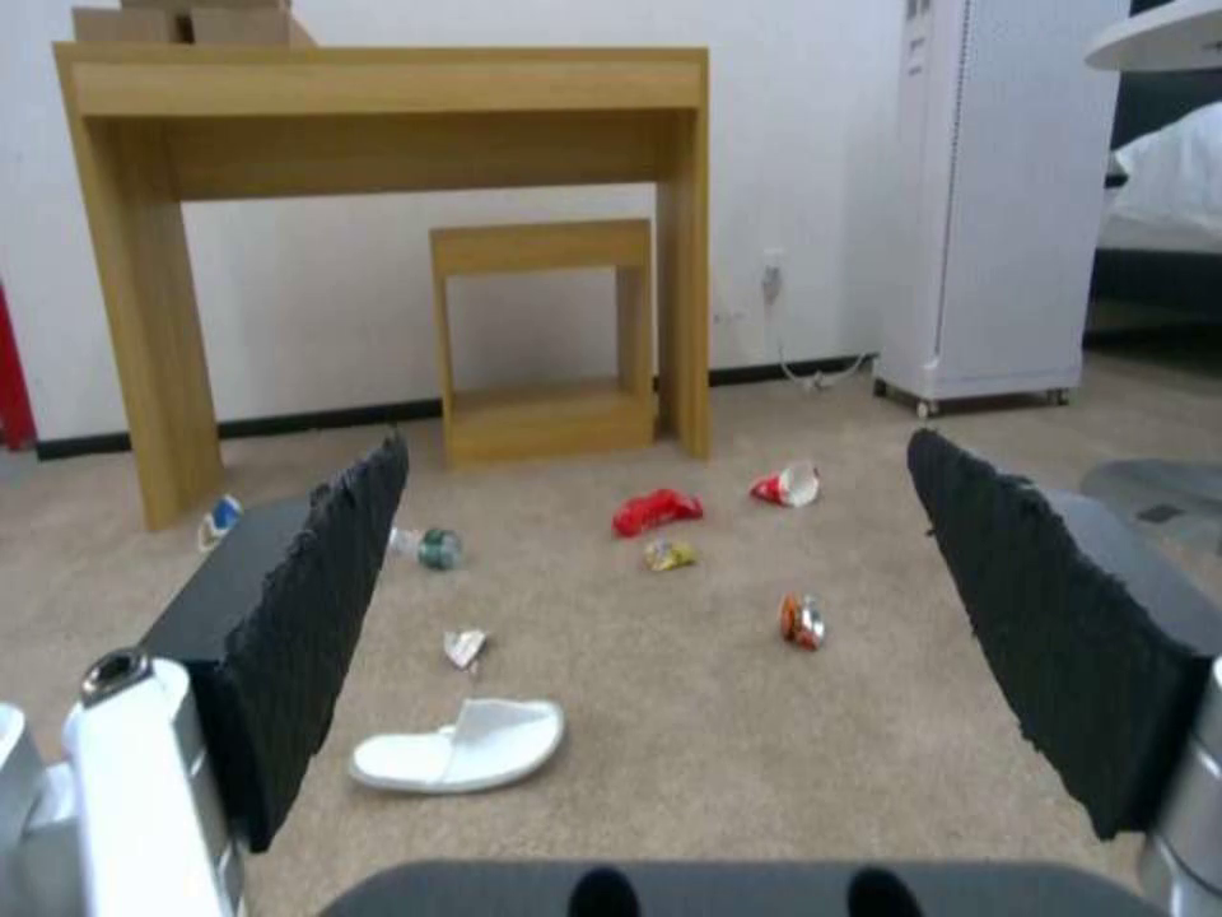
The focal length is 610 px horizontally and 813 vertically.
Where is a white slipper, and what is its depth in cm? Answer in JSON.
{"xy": [498, 740], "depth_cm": 76.4}
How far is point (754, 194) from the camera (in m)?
2.21
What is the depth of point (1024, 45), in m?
1.66
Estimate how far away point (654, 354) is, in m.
2.08
